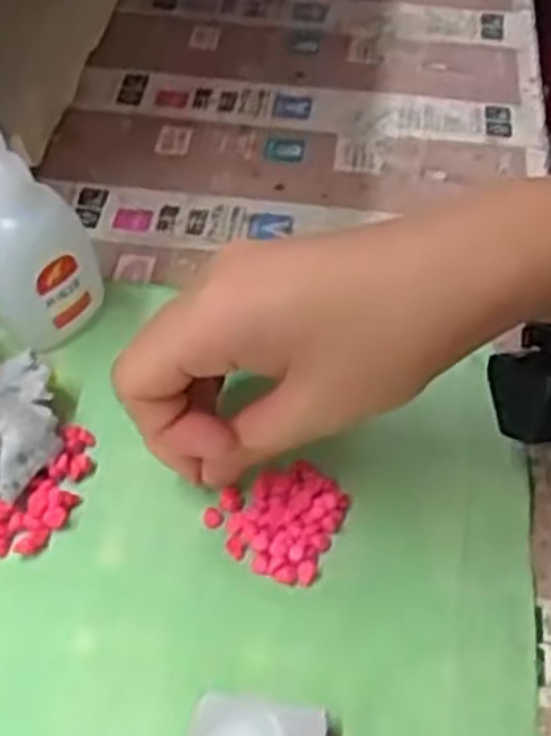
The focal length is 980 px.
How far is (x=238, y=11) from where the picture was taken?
0.562m

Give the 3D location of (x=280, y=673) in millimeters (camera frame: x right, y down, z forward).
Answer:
(2, 96, 308)

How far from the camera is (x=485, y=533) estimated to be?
0.343 m

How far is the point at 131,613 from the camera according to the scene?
1.050 feet

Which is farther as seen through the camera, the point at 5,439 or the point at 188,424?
the point at 5,439

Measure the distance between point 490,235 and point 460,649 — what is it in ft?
0.434

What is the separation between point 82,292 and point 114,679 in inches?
6.06

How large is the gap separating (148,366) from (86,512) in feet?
0.248

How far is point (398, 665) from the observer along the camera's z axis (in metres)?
0.311

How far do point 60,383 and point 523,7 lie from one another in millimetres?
355

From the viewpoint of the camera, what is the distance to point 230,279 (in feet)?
0.966

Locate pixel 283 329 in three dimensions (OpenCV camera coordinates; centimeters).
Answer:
(0.2, -1.1, 29.0)

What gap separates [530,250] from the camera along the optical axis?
287 mm

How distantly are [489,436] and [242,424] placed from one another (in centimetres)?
10.1

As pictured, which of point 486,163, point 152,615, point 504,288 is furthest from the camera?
point 486,163

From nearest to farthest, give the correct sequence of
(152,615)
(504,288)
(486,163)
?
1. (504,288)
2. (152,615)
3. (486,163)

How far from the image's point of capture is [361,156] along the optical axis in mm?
479

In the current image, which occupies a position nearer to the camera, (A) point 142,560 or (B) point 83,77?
(A) point 142,560

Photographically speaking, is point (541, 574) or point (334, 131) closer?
point (541, 574)

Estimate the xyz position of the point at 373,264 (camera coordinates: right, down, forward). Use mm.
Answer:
(29, -30, 289)

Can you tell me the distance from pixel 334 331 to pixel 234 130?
0.769 ft

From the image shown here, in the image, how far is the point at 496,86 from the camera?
0.519 metres

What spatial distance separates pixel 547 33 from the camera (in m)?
0.929
